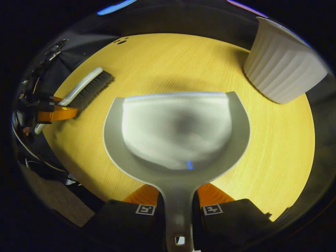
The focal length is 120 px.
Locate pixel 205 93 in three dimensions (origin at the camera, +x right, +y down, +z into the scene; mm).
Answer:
(58, -59, 165)

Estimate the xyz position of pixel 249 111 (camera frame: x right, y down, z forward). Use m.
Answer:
(0.178, -0.039, 0.197)

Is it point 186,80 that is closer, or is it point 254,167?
point 254,167

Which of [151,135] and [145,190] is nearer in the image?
[145,190]

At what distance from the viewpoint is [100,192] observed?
6.50 inches

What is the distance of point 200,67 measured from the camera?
0.794 feet

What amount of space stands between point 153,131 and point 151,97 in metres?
0.06

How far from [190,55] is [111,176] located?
0.40m

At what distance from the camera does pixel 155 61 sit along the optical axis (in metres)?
0.26

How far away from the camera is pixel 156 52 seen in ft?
0.93

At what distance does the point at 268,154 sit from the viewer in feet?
0.53

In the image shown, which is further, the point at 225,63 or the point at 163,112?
the point at 225,63

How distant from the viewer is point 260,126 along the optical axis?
0.599 ft

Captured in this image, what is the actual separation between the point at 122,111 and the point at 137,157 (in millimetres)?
91

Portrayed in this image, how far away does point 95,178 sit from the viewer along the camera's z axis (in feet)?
0.57

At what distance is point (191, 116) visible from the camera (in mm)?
169

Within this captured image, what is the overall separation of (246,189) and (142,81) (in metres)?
0.35

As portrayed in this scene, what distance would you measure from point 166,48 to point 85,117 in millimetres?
338

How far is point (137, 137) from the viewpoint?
172 millimetres

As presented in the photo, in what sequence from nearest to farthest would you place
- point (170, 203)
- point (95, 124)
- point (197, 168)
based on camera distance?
point (170, 203), point (197, 168), point (95, 124)

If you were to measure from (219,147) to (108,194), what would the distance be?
0.23 metres

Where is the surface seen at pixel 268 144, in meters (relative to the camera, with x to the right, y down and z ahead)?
(0.219, 0.046, 0.169)

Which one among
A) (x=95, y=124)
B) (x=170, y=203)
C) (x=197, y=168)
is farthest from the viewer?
(x=95, y=124)
